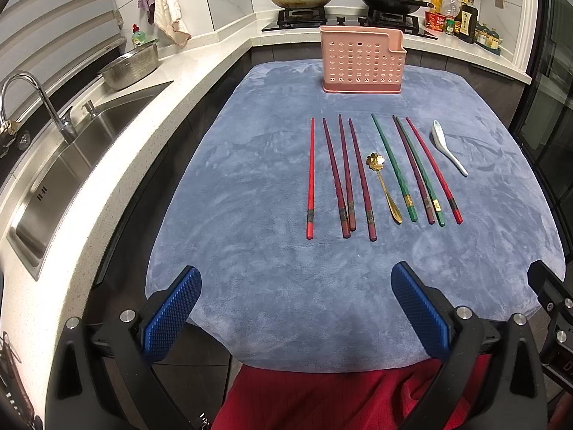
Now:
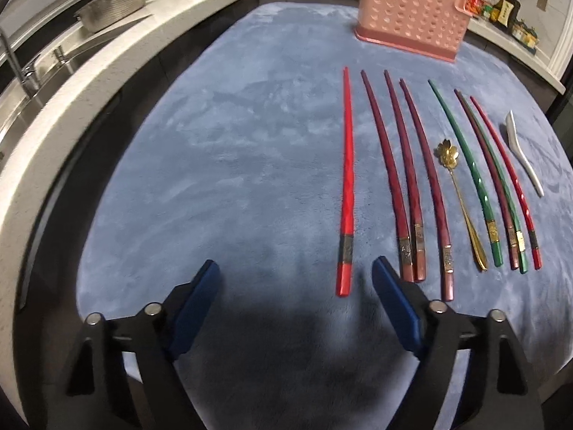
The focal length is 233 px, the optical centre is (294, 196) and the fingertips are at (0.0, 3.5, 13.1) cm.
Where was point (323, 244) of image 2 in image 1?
[298, 216]
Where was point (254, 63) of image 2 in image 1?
[254, 122]
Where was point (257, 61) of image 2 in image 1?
[256, 120]
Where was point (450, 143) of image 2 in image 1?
[376, 154]
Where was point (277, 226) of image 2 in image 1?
[274, 209]
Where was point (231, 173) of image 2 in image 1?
[249, 188]
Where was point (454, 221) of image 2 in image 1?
[377, 199]
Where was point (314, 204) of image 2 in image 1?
[293, 198]
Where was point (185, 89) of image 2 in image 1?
[213, 142]
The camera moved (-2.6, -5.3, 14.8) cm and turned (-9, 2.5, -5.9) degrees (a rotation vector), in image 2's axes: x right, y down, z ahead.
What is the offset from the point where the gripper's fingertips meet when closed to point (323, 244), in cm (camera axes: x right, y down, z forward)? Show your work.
Match in image 1: (298, 216)
Lens distortion: small
Corrected for the turn = (298, 216) rotated by (9, -2.5, 5.9) degrees = (288, 179)
Disparity in y = 179 − 244 = -65 px
Pixels from centre = 179 − 196 = -17 px
Depth = (focal length × move down − pixels from centre × move ahead) ÷ disparity = (233 × (-5.3) − (-17) × 14.8) ÷ (-65) = (-1234.9 − (-251.6)) ÷ (-65) = -983.3 ÷ (-65) = 15.1 cm
Right of the camera = (x − centre x) × depth ÷ focal length = (323 − 294) × 15.1 ÷ 233 = 1.9 cm
Down from the camera = (y − centre y) × depth ÷ focal length = (244 − 196) × 15.1 ÷ 233 = 3.1 cm
From the fingertips = (right, down, depth) − fingertips = (1.9, 3.1, 15.1) − (0.0, 3.5, 13.1) = (1.9, -0.4, 2.0) cm
Is that point where the fingertips would close? no
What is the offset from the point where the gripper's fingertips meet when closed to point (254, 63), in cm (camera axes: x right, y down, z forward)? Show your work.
Match in image 1: (254, 122)
Lens distortion: too large to triangulate
Depth by eye ≈ 25.3 cm
Right of the camera ≈ -4.9 cm
Down from the camera ≈ -16.6 cm
From the fingertips = (right, down, depth) − fingertips = (-4.9, -16.6, 25.3) − (0.0, 3.5, 13.1) = (-4.9, -20.1, 12.2) cm
Is that point where the fingertips would close? no
